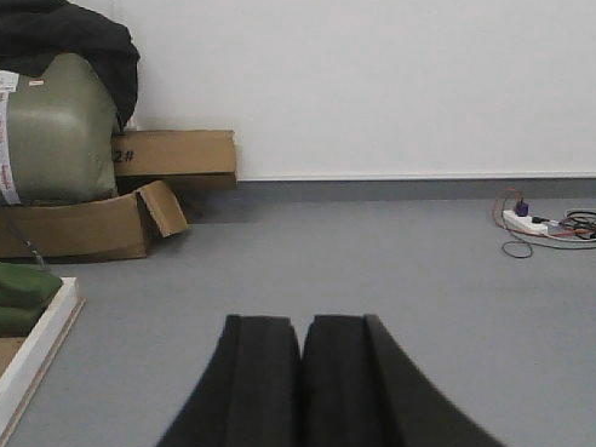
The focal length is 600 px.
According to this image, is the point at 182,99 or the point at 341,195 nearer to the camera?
the point at 182,99

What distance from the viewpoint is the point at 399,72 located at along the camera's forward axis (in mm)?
2513

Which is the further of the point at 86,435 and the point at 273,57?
the point at 273,57

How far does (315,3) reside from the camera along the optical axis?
238.9 cm

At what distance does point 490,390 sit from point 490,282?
23.03 inches

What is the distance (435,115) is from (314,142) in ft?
1.762

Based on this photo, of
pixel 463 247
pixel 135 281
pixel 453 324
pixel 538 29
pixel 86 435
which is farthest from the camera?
pixel 538 29

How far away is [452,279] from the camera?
2.071m

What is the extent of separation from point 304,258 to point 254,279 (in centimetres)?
23.2

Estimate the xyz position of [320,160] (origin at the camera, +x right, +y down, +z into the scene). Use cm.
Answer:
(10.0, -28.2, 267.2)

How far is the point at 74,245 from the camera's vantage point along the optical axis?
2.137 metres

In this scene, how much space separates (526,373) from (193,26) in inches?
69.69

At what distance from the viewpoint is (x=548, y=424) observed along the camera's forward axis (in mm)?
1428

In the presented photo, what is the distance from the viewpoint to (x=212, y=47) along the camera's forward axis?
2453 mm

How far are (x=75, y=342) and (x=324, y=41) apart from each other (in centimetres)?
149.5

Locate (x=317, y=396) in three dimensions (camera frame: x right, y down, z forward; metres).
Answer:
(0.003, 0.030, 0.104)

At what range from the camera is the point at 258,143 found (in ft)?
8.628

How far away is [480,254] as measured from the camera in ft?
7.373

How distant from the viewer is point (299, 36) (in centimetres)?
244.2

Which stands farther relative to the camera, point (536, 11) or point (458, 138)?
point (458, 138)

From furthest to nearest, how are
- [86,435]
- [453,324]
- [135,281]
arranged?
[135,281], [453,324], [86,435]

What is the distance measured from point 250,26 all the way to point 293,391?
2.467m

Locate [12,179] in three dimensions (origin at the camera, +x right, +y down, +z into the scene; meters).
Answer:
(-0.943, -0.146, 2.008)
